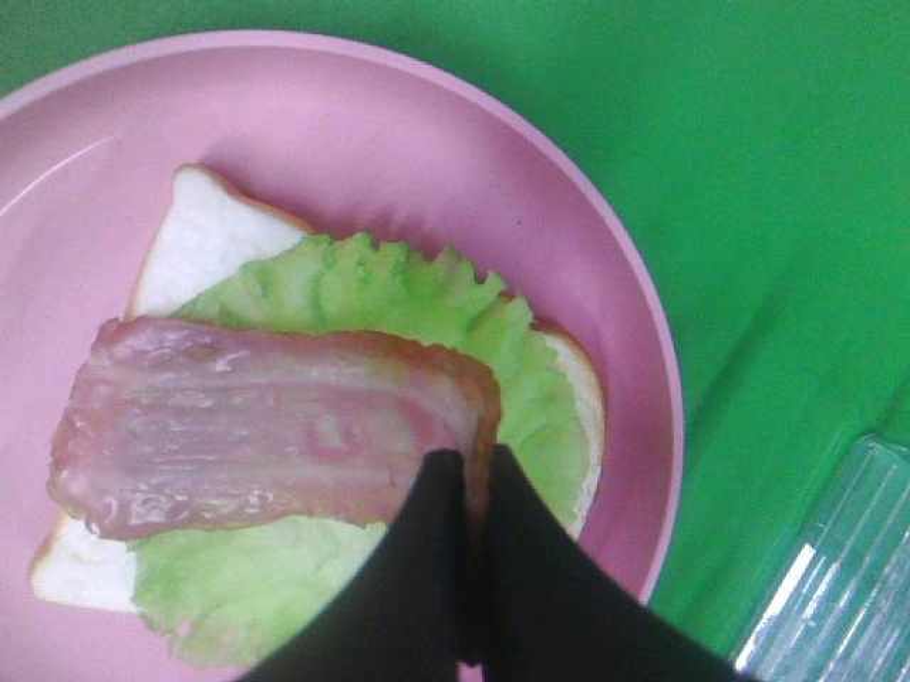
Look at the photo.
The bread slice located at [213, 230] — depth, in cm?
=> 16.4cm
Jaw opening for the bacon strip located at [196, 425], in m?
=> 0.038m
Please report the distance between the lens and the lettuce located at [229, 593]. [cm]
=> 17.6cm
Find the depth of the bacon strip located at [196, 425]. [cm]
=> 14.6cm
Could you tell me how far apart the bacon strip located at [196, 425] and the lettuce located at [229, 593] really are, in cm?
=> 5.5cm
